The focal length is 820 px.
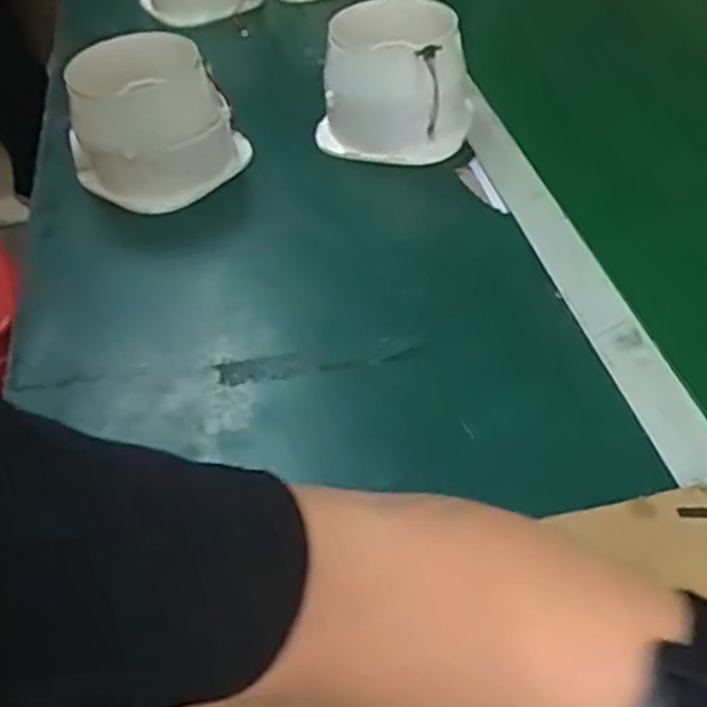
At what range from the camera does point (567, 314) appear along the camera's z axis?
1.911 ft

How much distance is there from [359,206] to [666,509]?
0.37 metres

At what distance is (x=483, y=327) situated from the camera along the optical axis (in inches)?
23.02

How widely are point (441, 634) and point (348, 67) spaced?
0.59 meters

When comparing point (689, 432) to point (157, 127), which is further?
point (157, 127)

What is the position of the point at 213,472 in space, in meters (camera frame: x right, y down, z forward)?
(-0.049, 0.042, 0.288)

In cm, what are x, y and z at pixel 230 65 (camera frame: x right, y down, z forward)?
(-15.0, -35.3, 99.8)

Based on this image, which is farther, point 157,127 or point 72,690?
point 157,127

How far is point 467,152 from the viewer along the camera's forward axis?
29.73 inches

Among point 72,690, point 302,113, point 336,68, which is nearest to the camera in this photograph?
point 72,690

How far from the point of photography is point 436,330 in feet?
1.89

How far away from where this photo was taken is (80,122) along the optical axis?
717 mm

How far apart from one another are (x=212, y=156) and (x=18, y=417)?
53.9 centimetres

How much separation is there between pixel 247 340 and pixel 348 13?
34.3 cm

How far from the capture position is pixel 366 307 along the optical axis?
58.9 cm

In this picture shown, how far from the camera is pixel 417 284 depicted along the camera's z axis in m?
0.58

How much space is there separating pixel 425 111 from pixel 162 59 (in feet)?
0.82

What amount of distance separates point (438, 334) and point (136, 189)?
0.33 meters

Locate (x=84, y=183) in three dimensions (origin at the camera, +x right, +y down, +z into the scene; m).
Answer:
(-0.251, -0.159, 0.760)

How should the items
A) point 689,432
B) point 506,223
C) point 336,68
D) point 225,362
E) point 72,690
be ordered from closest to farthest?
1. point 72,690
2. point 689,432
3. point 225,362
4. point 506,223
5. point 336,68

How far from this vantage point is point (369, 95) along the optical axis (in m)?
0.73

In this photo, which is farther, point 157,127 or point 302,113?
point 302,113

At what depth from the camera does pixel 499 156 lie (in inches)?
29.90
